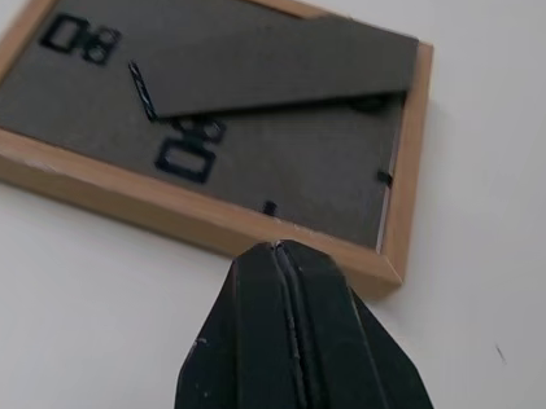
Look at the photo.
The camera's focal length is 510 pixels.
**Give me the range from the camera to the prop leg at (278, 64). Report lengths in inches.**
8.2

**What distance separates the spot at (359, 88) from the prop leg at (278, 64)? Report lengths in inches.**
1.4

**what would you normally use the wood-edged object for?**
displaying a photo or picture

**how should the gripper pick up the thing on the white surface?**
grip it gently by the wooden edge and avoid pulling on the flap or the metal hangers.

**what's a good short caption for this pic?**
gripper above a face-down picture frame

